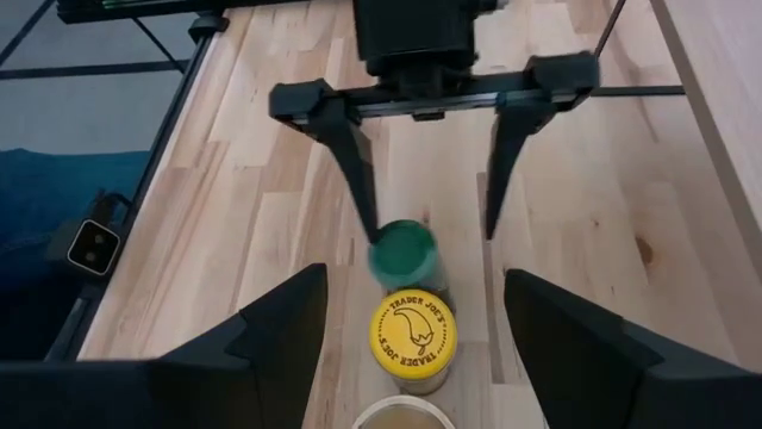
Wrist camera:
**wrist cam: the lid at (x=413, y=333) above or below the jaws' center line, how far
Options: 8 cm up | 8 cm down**
8 cm down

**How far ahead, along the approach direction, is the lid at (x=413, y=333) from the gripper fingers?
Options: 27 cm | 8 cm | 12 cm | 18 cm**
8 cm

